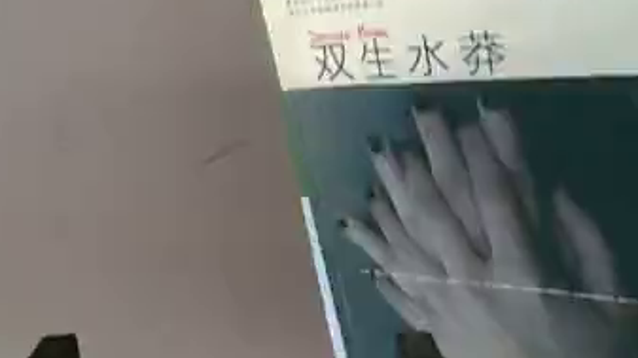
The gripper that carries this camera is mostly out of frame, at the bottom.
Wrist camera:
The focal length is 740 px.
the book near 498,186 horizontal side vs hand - right
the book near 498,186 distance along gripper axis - 6 inches
